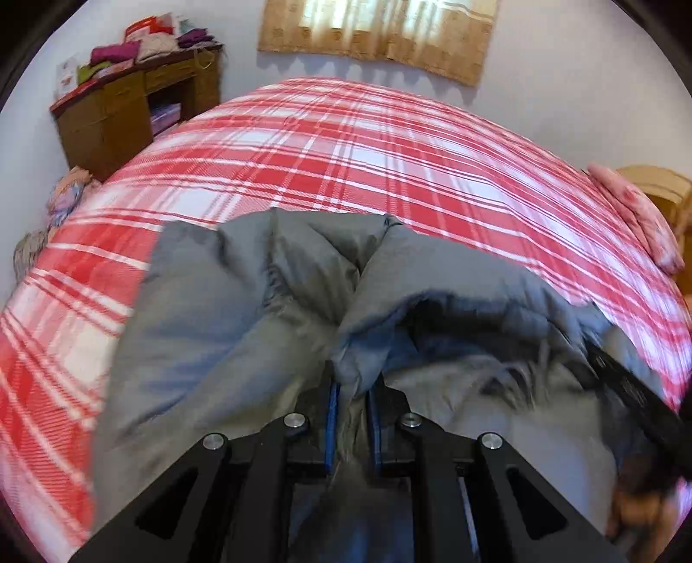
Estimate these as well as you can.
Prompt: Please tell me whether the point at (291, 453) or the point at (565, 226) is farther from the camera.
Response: the point at (565, 226)

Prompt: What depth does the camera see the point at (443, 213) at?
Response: Its depth is about 9.8 inches.

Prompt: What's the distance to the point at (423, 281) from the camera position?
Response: Roughly 4.6 inches from the viewpoint.

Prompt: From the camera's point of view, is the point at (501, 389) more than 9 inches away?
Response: no

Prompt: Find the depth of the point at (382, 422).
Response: Looks like 3.0 inches.

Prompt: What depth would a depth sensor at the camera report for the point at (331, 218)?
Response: Maybe 6.5 inches.

